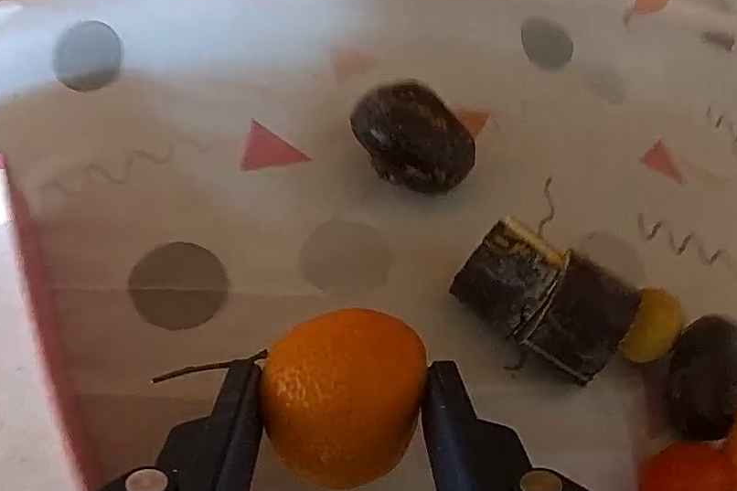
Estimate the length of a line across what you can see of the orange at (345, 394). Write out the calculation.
Physical size: about 3.7 cm
Opposite edges: (332, 311), (360, 486)
Size in pixels = sqrt((360 - 332)^2 + (486 - 311)^2) = 177 px
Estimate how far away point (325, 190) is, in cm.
19.4
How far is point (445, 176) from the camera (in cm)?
18.5
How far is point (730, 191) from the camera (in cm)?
22.8
